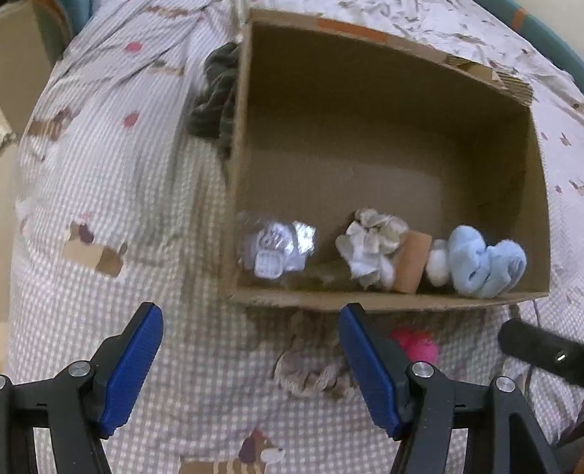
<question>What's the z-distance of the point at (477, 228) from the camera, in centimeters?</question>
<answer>30.9 cm</answer>
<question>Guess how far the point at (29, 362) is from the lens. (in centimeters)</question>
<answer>16.9 cm</answer>
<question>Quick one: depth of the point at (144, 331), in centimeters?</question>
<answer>9.2 cm</answer>
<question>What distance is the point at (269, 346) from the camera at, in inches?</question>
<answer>8.6 in</answer>
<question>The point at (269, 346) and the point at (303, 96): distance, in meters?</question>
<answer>0.218 m</answer>
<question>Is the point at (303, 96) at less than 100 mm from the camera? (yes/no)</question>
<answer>no</answer>
